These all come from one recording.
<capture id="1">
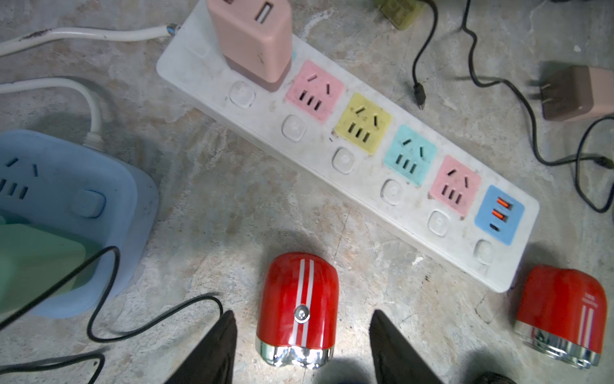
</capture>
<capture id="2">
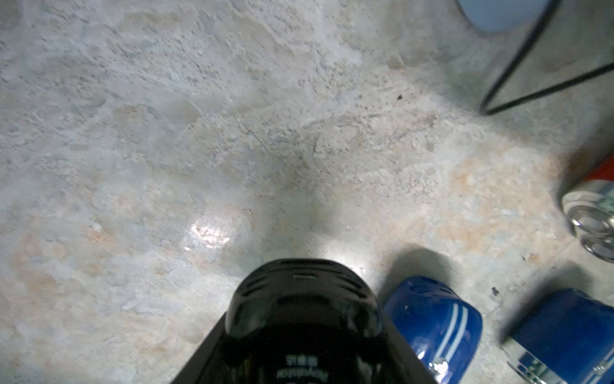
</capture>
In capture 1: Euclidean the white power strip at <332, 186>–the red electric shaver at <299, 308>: 8 cm
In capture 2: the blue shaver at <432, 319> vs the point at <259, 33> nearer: The point at <259, 33>
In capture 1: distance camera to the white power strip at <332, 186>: 16 cm
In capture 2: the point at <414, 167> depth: 12 cm
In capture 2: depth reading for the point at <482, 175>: 13 cm
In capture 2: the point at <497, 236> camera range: 14 cm
